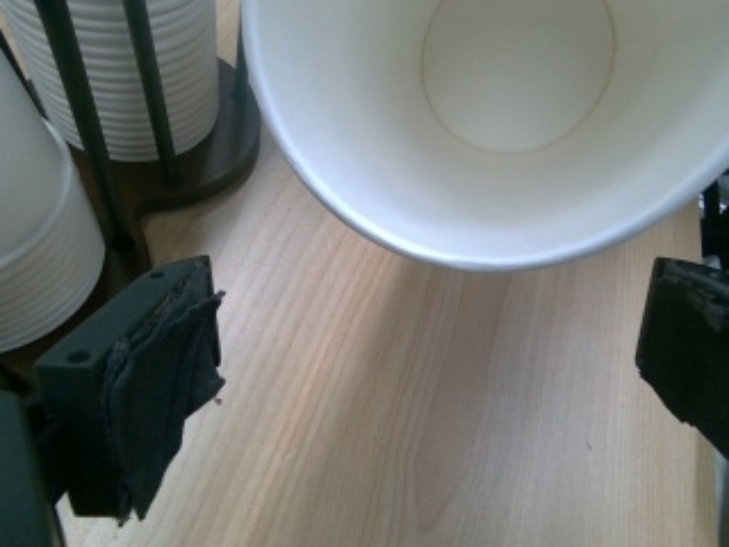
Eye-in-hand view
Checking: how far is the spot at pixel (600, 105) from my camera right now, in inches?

about 4.3 inches

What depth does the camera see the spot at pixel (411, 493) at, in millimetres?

about 189 millimetres

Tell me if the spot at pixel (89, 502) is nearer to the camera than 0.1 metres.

yes

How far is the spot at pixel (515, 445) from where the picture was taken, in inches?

about 8.2 inches

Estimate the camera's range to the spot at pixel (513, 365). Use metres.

about 0.227 metres

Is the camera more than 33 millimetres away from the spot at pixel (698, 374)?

yes

